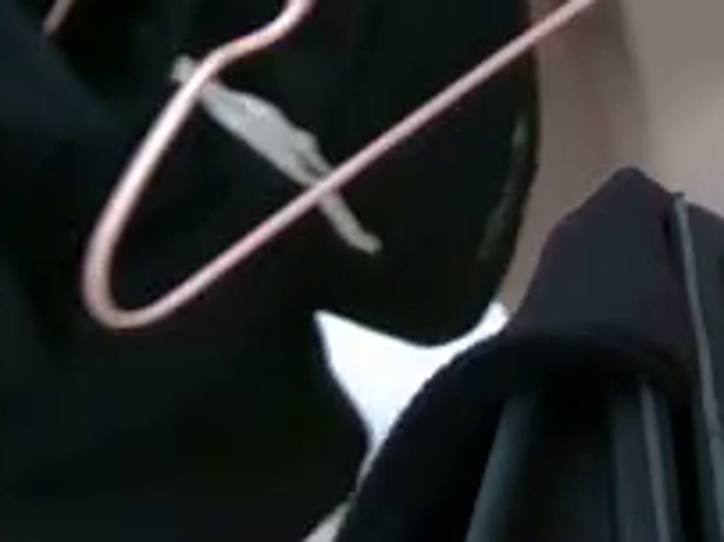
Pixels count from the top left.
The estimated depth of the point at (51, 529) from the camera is 52 centimetres.
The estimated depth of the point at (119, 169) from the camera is 46 centimetres.
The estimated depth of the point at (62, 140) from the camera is 43 centimetres.
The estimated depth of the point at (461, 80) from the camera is 67 centimetres.
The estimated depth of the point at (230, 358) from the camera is 57 centimetres.
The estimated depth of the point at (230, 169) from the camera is 53 centimetres.
